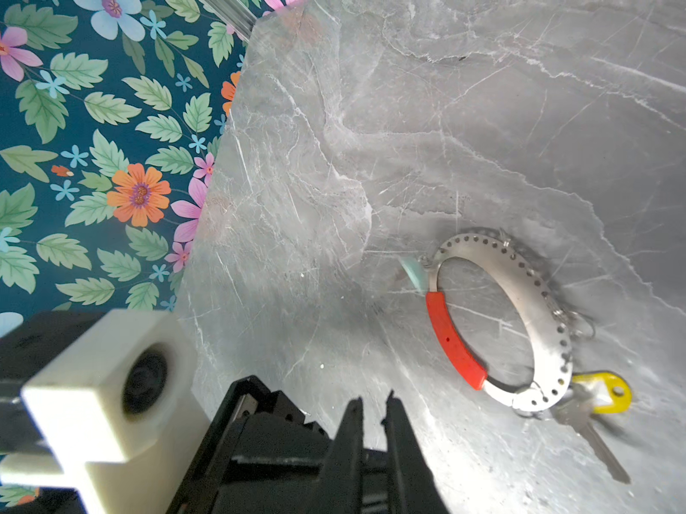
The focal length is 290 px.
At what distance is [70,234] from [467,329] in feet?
2.001

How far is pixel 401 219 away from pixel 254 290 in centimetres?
23.9

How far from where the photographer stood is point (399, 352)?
0.881ft

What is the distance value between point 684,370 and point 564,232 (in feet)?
0.332

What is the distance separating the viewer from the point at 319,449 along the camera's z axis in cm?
10.0

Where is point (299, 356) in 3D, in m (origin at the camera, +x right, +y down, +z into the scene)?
(-0.048, 0.108, 0.347)

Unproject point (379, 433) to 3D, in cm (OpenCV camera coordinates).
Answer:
(3.6, 15.2, 26.9)

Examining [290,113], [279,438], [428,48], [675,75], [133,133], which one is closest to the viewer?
[279,438]

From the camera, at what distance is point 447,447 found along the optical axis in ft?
0.754

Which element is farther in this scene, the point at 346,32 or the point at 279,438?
the point at 346,32

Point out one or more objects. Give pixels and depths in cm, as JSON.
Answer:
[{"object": "red sleeve", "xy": [454, 341], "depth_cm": 23.5}]

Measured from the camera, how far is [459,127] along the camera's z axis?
0.267 metres

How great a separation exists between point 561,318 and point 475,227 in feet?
0.300

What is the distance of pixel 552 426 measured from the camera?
0.189m

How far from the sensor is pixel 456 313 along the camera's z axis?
242 millimetres

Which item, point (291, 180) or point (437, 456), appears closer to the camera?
point (437, 456)

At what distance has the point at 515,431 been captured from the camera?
0.202 m

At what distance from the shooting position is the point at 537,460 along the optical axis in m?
0.192
